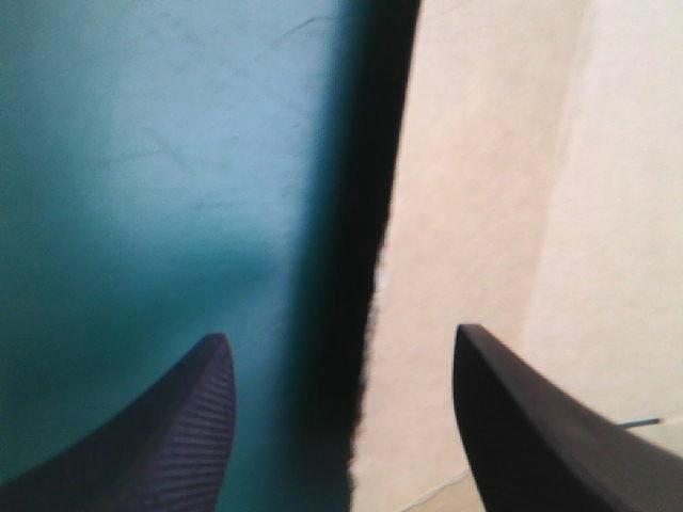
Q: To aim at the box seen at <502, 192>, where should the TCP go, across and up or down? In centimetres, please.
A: 6.3 right / 1.3 up
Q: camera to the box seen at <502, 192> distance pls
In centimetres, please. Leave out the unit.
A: 20.6
